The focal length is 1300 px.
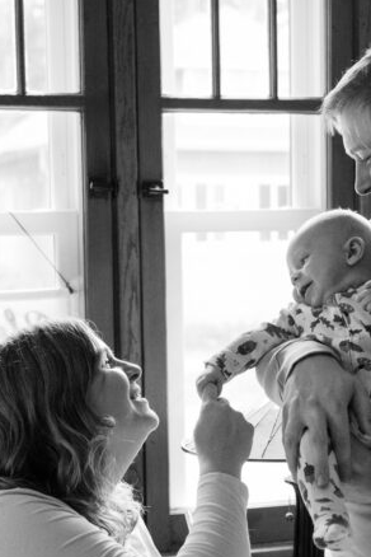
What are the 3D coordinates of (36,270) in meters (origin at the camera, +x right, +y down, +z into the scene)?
(-0.31, -0.02, 2.77)

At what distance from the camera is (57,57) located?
2.79 m

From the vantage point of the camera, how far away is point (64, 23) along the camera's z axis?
2.79 meters

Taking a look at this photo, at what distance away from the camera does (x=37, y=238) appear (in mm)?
2774

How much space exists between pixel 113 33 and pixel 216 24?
0.77 feet

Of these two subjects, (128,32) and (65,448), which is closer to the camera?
(65,448)

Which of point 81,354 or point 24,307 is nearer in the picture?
point 81,354

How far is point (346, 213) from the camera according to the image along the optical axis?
182cm

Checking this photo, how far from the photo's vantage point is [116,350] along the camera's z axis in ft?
9.12

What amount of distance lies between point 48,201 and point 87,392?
1.20 metres

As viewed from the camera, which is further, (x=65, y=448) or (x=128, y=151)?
(x=128, y=151)

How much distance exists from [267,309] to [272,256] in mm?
120

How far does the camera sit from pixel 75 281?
2794 millimetres

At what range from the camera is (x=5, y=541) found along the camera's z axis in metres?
1.50

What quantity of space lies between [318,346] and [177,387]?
121 cm

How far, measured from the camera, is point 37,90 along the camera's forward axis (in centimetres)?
277

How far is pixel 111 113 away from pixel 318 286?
3.62 feet

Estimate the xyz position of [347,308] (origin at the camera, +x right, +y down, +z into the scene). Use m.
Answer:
(0.21, 0.04, 1.70)

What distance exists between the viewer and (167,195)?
2853mm

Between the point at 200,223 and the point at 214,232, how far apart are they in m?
0.04

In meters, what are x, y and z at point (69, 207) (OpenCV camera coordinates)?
(-0.24, -0.15, 2.80)
